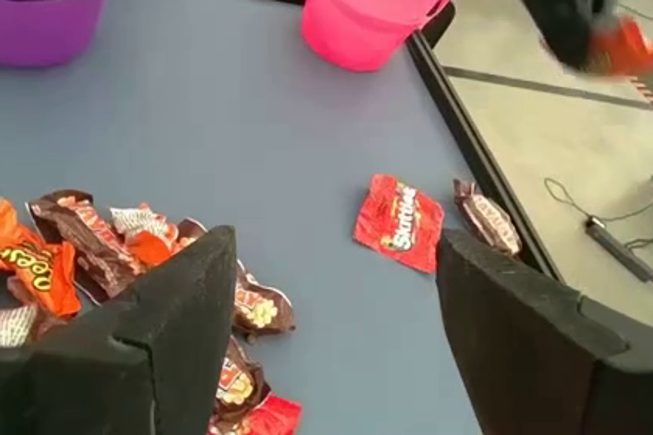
Would moving the red candy wrapper at <401, 218> leftward in the camera view bring it horizontally closer to the orange wrapper at <11, 249>? yes
In image terms, which way, right or left, should the gripper shift to go from the red candy wrapper at <401, 218> over to the orange wrapper at <11, 249>? left
